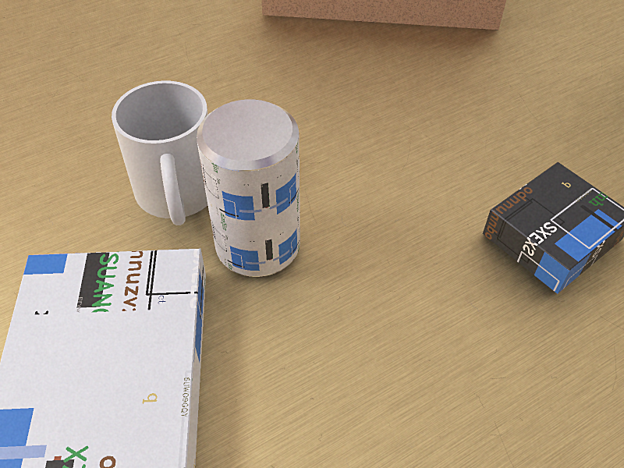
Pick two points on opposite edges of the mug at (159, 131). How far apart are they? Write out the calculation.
Real size ≈ 10.6 cm
Endpoints: (159, 216), (160, 81)
Apparent size = sqrt((160 - 159)^2 + (216 - 81)^2) = 135 px
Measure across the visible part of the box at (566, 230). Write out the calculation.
Real size ≈ 7.8 cm
Endpoints: (517, 191), (599, 257)
Apparent size = sqrt((599 - 517)^2 + (257 - 191)^2) = 105 px
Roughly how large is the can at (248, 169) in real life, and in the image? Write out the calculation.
Real size ≈ 13.1 cm
Endpoints: (245, 100), (255, 276)
Apparent size = sqrt((255 - 245)^2 + (276 - 100)^2) = 176 px
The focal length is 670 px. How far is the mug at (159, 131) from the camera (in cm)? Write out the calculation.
Distance from the camera = focal length * real size / apparent size = 670 * 10.6 / 135 = 52.6 cm
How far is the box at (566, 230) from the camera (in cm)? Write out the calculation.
Distance from the camera = focal length * real size / apparent size = 670 * 7.8 / 105 = 49.8 cm
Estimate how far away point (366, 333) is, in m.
0.479
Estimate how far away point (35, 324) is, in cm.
44.3
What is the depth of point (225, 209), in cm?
45.0
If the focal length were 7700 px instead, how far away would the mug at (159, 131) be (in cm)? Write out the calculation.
Distance from the camera = focal length * real size / apparent size = 7700 * 10.6 / 135 = 604.6 cm
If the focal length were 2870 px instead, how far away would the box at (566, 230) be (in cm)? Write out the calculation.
Distance from the camera = focal length * real size / apparent size = 2870 * 7.8 / 105 = 213.2 cm
